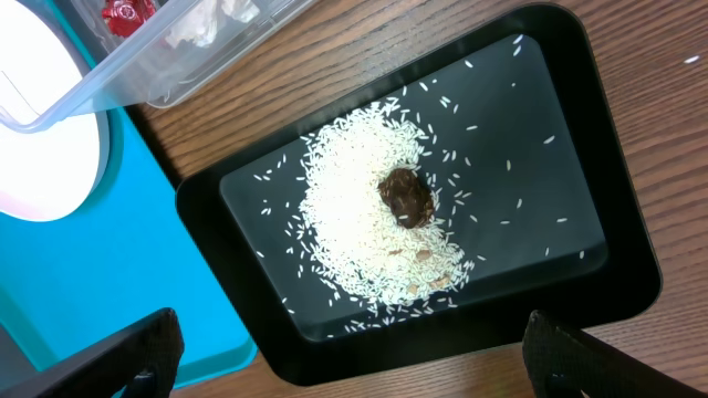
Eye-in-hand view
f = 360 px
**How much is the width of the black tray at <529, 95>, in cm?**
About 27.1 cm across.

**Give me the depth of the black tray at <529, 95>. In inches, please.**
Close to 8.5 in.

